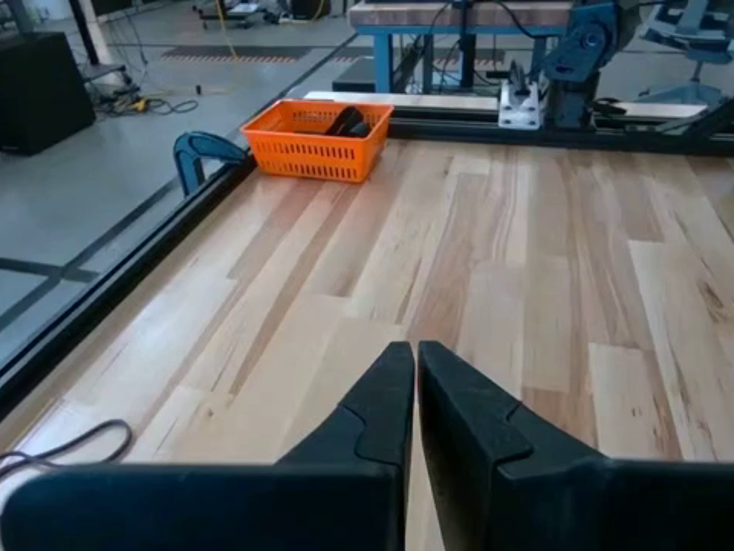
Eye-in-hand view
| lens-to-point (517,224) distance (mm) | 474 |
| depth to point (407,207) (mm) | 511 |
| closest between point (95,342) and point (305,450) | point (305,450) |
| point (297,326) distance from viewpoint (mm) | 374 |
